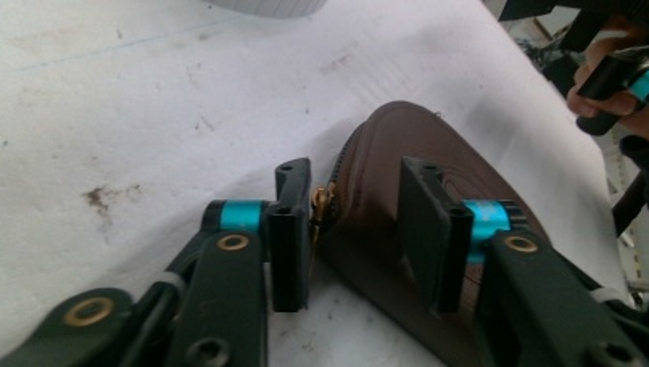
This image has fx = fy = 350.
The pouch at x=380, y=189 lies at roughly 4.6in from the camera.
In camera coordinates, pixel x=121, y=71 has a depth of 4.2in.
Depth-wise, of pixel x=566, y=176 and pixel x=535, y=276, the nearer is pixel x=535, y=276.
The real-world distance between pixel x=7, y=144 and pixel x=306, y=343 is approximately 3.5in.
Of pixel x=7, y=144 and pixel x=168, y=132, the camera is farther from pixel x=168, y=132.
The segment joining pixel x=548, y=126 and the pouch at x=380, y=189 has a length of 12.5in.
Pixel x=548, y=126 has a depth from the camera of 13.8in.
